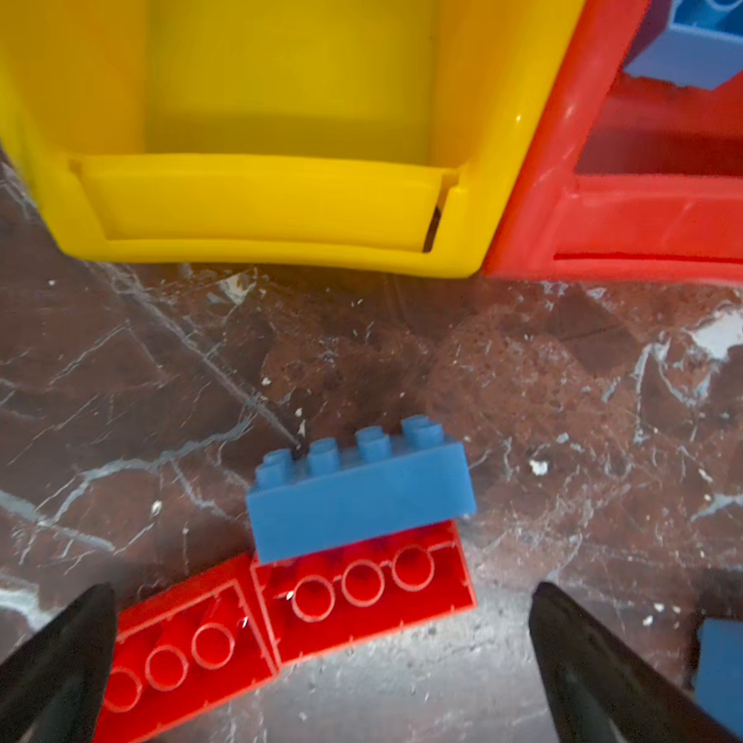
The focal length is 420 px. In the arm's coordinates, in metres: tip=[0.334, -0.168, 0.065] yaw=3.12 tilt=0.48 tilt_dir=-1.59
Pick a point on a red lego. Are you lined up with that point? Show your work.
Red lego: at (400, 577)
Spot straight below the gripper: (317, 563)
Error right in the picture ≈ 0.025 m
Error up in the picture ≈ -0.008 m
Picture right, in the arm's axes = (cos(yaw), sin(yaw)) = (cos(3.12), sin(3.12)) = (-1.000, 0.022)
Picture up, in the arm's axes = (-sin(yaw), cos(yaw)) = (-0.022, -1.000)
Move = error right * picture right + error up * picture up = 0.025 * (-1.000, 0.022) + (-0.008) * (-0.022, -1.000) = (-0.025, 0.009) m
Goal = tip + move = (0.334, -0.168) + (-0.025, 0.009) = (0.309, -0.159) m
Length of the move = sqrt((-0.025)^2 + 0.009^2) = 0.027 m
Lined up (within 0.02 m)? 0.027 >= 0.02, so no
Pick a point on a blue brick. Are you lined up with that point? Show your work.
Blue brick: at (333, 499)
Spot straight below the gripper: (317, 563)
Error right in the picture ≈ 0.005 m
Error up in the picture ≈ 0.018 m
Picture right, in the arm's axes = (cos(yaw), sin(yaw)) = (cos(3.12), sin(3.12)) = (-1.000, 0.022)
Picture up, in the arm's axes = (-sin(yaw), cos(yaw)) = (-0.022, -1.000)
Move = error right * picture right + error up * picture up = 0.005 * (-1.000, 0.022) + 0.018 * (-0.022, -1.000) = (-0.005, -0.018) m
Goal = tip + move = (0.334, -0.168) + (-0.005, -0.018) = (0.329, -0.186) m
Length of the move = sqrt((-0.005)^2 + (-0.018)^2) = 0.019 m
Lined up (within 0.02 m)? 0.019 < 0.02, so yes
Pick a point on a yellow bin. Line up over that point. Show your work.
Yellow bin: at (209, 130)
Spot straight below the gripper: (317, 563)
Error right in the picture ≈ -0.037 m
Error up in the picture ≈ 0.130 m
Picture right, in the arm's axes = (cos(yaw), sin(yaw)) = (cos(3.12), sin(3.12)) = (-1.000, 0.022)
Picture up, in the arm's axes = (-sin(yaw), cos(yaw)) = (-0.022, -1.000)
Move = error right * picture right + error up * picture up = -0.037 * (-1.000, 0.022) + 0.130 * (-0.022, -1.000) = (0.034, -0.131) m
Goal = tip + move = (0.334, -0.168) + (0.034, -0.131) = (0.368, -0.299) m
Length of the move = sqrt(0.034^2 + (-0.131)^2) = 0.135 m
Lined up already (within 0.02 m)? 0.135 >= 0.02, so no
